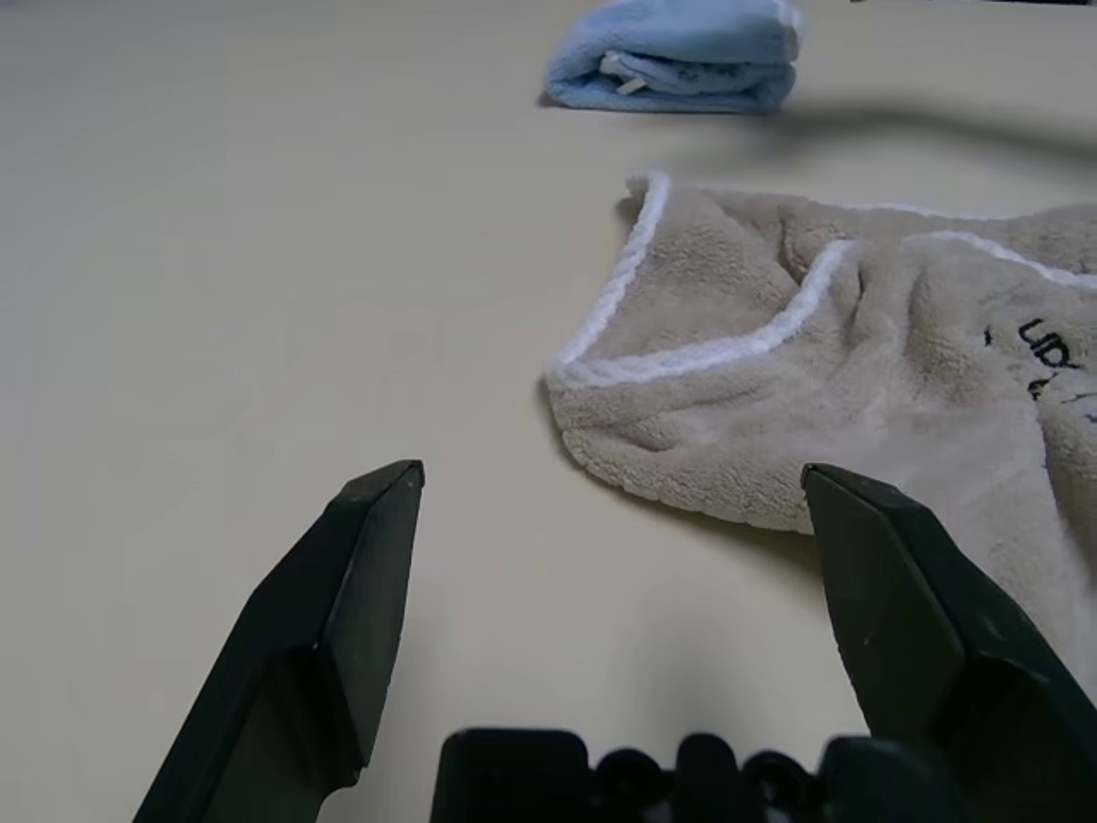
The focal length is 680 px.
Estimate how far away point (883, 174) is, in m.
0.391
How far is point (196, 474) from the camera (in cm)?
24.3
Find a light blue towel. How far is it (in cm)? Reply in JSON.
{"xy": [638, 55], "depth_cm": 45.3}
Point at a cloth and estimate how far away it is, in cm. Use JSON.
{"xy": [767, 335], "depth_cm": 25.3}
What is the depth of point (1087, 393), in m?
0.218
